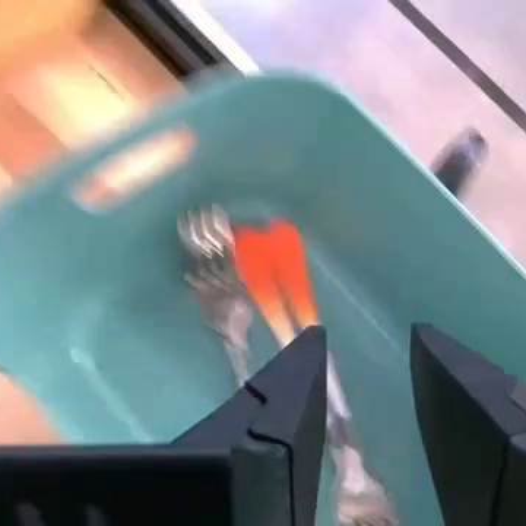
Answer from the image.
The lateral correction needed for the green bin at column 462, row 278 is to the right.
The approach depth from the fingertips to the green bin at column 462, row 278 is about 80mm.
